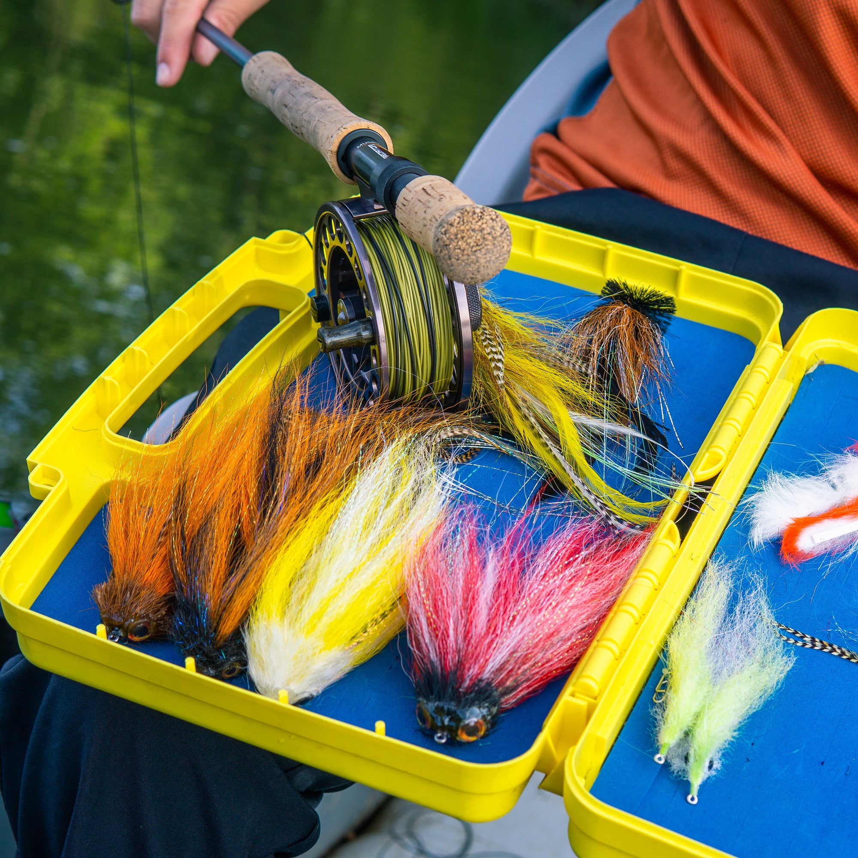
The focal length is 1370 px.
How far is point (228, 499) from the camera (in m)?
0.672
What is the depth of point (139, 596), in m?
0.632
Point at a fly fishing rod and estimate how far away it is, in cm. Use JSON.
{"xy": [382, 248], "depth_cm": 71.4}
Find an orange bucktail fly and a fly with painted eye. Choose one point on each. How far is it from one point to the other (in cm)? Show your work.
Orange bucktail fly: at (280, 507), depth ≈ 67.3 cm
Fly with painted eye: at (503, 616), depth ≈ 63.6 cm
Difference in the image plane ≈ 11.8 cm
Depth difference = 67.3 - 63.6 = 3.7 cm
Straight-line distance = √(difference in the image plane² + depth difference²) = √(11.8² + 3.7²) = 12.4 cm
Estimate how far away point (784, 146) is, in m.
0.901
